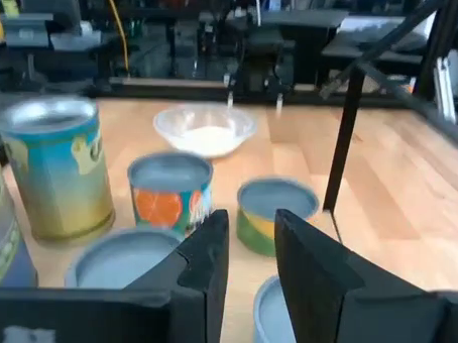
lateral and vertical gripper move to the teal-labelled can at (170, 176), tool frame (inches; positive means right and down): (-2.0, 1.7)
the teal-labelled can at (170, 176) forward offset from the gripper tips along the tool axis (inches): 5.8
